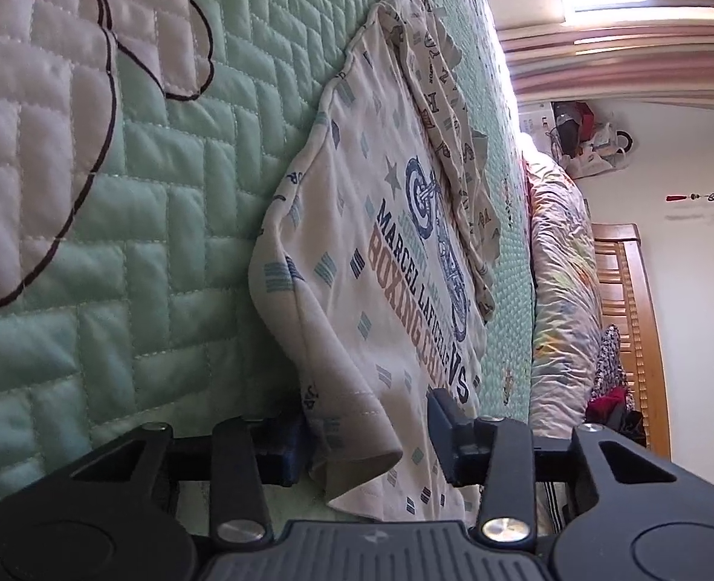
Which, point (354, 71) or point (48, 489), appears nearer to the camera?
point (48, 489)

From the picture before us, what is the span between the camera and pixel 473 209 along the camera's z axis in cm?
47.4

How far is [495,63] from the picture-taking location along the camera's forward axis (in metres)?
1.136

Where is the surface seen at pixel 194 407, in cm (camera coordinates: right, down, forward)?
(-4.5, 3.2, 11.6)

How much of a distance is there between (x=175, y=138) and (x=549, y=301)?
132.3 centimetres

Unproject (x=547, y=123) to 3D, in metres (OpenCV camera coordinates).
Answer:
(1.053, -0.937, 2.247)

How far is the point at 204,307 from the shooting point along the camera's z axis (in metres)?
0.122

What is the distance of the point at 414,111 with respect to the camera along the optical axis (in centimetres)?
30.0

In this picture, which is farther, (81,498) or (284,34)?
(284,34)

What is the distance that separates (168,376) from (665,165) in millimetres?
2962

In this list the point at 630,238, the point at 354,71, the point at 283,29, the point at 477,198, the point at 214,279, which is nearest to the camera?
the point at 214,279

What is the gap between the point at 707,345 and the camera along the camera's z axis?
157.7 cm

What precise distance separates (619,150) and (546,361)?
6.445 ft

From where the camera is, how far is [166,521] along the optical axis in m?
0.062

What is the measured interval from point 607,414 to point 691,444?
845mm

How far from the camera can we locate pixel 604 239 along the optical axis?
198.2 cm

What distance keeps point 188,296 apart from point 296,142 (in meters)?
0.081

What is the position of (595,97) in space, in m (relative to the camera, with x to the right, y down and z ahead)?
(1.354, -1.114, 2.164)

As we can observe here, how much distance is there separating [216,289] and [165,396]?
0.035 meters

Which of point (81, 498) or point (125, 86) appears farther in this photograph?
point (125, 86)

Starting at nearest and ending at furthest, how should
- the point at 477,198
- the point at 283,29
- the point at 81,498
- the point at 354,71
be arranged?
the point at 81,498 → the point at 283,29 → the point at 354,71 → the point at 477,198

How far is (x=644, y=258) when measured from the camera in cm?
196.6

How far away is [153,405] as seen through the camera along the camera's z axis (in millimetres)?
103
